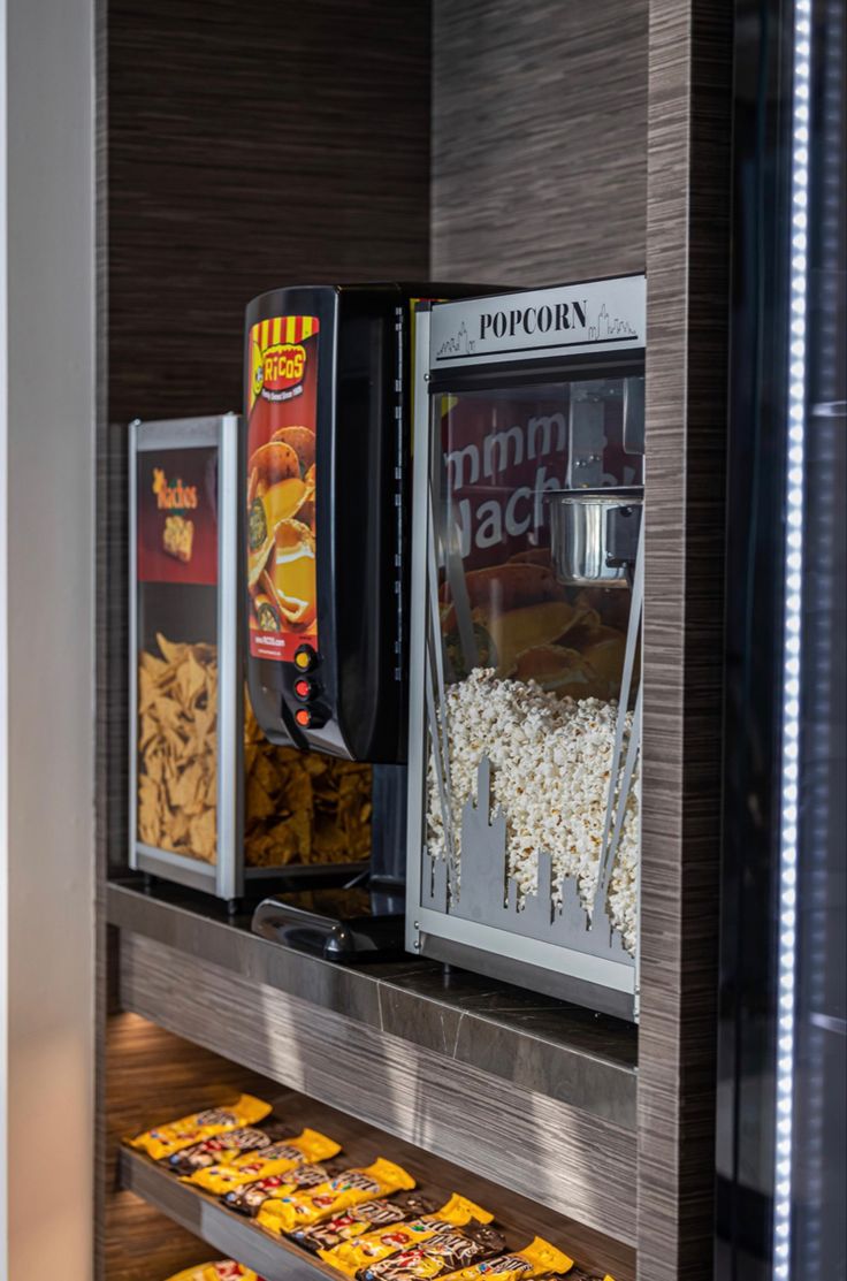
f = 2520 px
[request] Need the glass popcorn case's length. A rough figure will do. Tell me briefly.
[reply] My estimate is 56 centimeters.
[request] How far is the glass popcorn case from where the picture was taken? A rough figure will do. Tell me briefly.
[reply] Its depth is about 204 centimeters.
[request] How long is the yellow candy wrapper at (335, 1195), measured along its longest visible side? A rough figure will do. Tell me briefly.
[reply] Approximately 15 centimeters.
